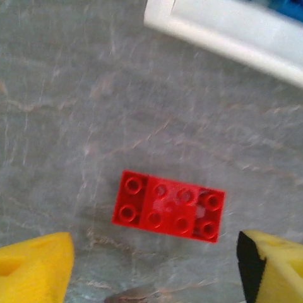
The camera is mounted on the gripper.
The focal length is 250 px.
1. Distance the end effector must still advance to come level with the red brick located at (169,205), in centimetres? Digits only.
4.8
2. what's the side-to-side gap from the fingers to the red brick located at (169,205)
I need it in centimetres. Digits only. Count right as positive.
1.0
